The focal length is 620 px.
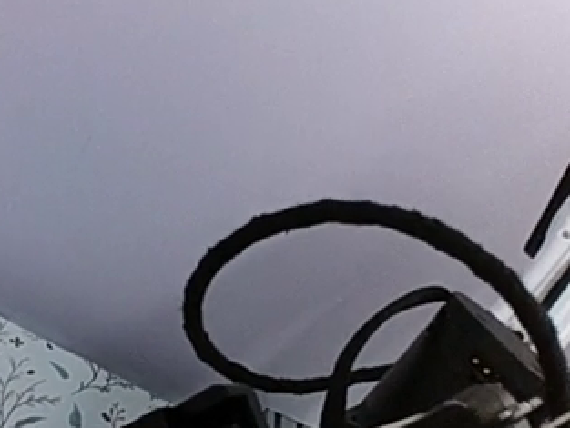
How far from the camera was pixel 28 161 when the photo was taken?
0.594 metres

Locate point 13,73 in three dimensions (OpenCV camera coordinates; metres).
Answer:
(-0.263, -0.145, 0.565)

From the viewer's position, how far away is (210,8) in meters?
0.548

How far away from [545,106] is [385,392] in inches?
18.02

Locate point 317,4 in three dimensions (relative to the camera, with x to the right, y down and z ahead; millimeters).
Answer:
(34, -190, 548)

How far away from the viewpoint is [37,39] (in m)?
0.554

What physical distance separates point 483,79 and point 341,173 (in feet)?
0.545

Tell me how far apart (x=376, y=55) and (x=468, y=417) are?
0.501 metres

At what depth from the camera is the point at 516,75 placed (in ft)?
1.857

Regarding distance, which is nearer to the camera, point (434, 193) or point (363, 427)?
point (363, 427)

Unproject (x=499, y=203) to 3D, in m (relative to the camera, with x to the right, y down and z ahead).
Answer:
(0.217, -0.014, 0.606)

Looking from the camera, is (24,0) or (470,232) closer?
(24,0)

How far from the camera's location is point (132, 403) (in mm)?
581

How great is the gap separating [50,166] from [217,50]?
0.206m

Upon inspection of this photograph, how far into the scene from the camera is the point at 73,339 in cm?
65.8

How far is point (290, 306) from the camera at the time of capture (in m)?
0.641

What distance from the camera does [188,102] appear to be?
577mm

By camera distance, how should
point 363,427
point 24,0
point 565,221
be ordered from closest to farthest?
1. point 363,427
2. point 565,221
3. point 24,0

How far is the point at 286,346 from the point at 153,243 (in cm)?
18.0

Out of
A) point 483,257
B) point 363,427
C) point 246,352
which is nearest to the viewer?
point 483,257

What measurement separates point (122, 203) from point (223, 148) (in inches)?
4.57

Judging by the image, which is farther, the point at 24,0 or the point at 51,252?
the point at 51,252

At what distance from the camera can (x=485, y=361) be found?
19.5 cm
